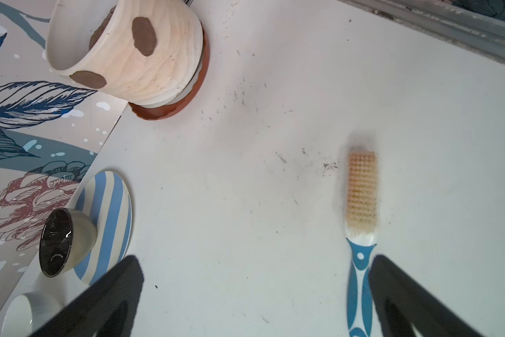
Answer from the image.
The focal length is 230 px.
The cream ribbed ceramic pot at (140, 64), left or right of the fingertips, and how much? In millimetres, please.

Left: 165 mm.

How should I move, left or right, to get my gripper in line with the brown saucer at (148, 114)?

Left.

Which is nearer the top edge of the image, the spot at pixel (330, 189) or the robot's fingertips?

The spot at pixel (330, 189).

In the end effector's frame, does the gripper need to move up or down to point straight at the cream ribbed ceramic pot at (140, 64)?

Up.

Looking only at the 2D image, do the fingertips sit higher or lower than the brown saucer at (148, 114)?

Lower.

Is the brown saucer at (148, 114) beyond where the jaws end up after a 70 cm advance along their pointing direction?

Nope.

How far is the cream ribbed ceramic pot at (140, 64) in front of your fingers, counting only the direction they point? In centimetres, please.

Approx. 27.2 cm.

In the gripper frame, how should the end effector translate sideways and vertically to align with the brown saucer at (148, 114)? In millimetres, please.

Left: 212 mm and down: 81 mm.

